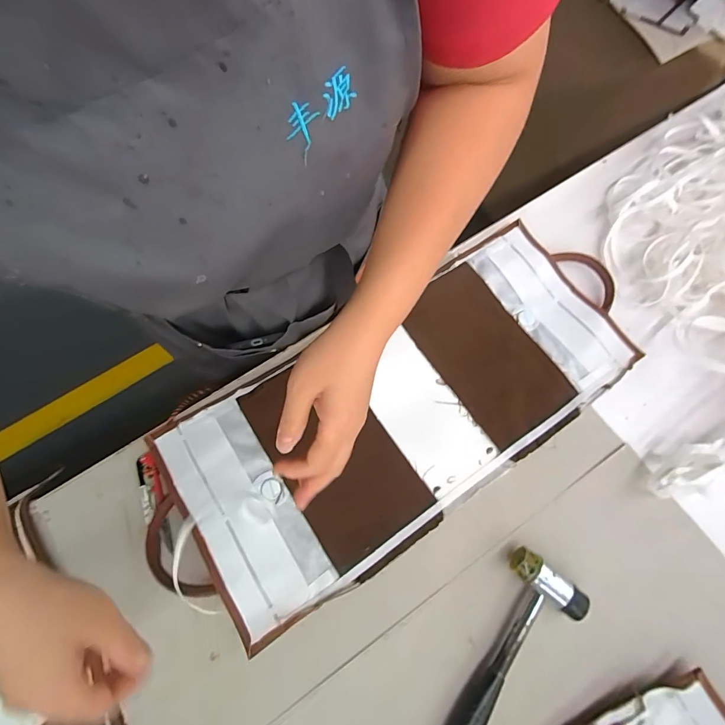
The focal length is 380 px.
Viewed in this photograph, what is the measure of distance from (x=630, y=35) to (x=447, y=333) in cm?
88.1

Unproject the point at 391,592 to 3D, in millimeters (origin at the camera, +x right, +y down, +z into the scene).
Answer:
(29, 230, 375)

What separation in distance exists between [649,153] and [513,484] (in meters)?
0.572

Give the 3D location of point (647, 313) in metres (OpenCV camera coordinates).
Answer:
(0.371, -0.063, 0.487)

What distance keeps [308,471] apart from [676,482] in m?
0.368

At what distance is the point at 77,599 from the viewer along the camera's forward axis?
233 millimetres

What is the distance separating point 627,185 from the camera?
56.8 cm

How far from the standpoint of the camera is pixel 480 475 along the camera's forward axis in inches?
15.78

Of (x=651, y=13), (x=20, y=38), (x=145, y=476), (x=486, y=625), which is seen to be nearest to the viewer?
(x=20, y=38)

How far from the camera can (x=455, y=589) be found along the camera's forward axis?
368 mm

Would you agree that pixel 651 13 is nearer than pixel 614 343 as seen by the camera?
No

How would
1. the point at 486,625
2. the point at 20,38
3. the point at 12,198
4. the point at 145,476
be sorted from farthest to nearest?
1. the point at 145,476
2. the point at 486,625
3. the point at 12,198
4. the point at 20,38

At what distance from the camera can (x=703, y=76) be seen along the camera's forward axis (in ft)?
2.452

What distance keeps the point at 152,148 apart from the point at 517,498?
417 millimetres

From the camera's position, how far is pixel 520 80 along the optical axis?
0.807 ft

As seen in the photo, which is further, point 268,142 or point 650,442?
point 650,442

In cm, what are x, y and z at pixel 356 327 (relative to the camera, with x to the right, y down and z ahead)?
(-0.4, -2.4, 25.8)

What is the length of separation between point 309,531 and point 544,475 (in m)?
0.256

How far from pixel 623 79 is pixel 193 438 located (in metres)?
1.114

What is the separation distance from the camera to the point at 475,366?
0.447m

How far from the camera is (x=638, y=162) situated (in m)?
0.580

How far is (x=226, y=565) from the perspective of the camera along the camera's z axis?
0.351m

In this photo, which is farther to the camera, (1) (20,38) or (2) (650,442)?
(2) (650,442)
